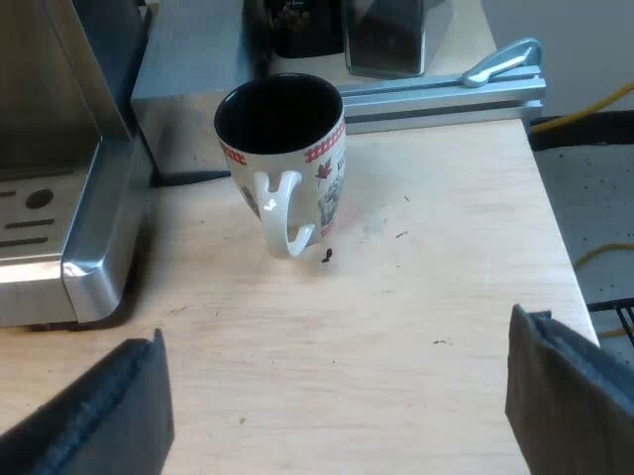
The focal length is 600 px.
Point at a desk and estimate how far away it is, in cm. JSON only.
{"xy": [426, 298], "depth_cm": 40.3}
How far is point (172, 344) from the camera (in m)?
0.400
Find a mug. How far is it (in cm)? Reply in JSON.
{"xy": [292, 168], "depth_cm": 36.2}
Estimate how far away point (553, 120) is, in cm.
146.1
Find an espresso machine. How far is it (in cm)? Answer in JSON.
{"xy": [89, 247], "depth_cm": 38.2}
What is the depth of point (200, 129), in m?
0.463
